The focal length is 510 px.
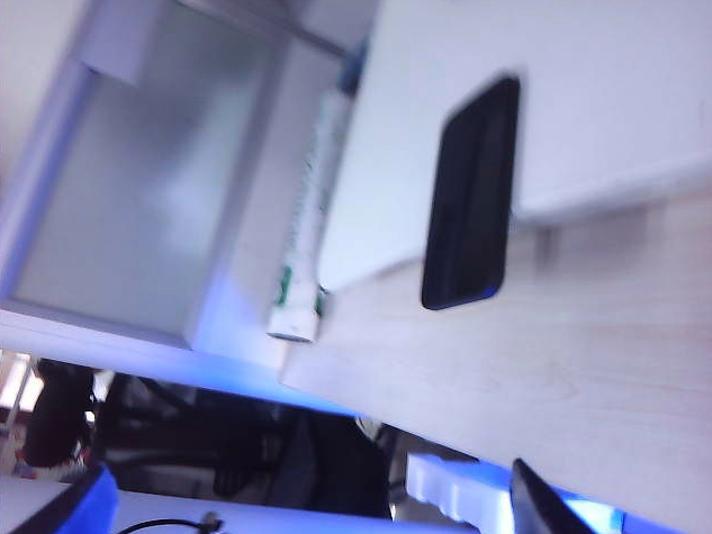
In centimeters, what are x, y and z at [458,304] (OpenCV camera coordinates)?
(6.7, 2.4, 33.3)

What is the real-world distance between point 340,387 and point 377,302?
0.116m

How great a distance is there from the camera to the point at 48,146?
2.399 feet

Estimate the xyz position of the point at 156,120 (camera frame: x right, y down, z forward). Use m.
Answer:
(-0.314, -0.231, 0.814)

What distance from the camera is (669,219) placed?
0.927 ft

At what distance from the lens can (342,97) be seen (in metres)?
0.812

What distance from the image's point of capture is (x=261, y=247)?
0.832 m

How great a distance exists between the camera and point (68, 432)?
4.593 ft

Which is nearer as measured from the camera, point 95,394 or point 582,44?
point 582,44

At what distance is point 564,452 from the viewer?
11.90 inches

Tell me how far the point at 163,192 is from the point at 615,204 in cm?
68.6

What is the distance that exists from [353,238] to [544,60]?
0.275 metres

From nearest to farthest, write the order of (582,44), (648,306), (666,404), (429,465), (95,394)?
(666,404) < (648,306) < (582,44) < (429,465) < (95,394)

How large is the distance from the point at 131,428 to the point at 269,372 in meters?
0.940

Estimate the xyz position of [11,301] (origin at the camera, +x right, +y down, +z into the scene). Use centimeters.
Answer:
(-47.4, 4.8, 71.3)

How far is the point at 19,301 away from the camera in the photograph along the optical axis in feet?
2.358

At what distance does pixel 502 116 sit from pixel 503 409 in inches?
7.97

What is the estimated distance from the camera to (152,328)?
77.6cm

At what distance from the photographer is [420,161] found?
1.524 ft

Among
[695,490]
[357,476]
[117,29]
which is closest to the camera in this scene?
[695,490]

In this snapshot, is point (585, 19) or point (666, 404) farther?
point (585, 19)

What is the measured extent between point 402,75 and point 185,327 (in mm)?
492

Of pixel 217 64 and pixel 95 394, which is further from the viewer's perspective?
pixel 95 394
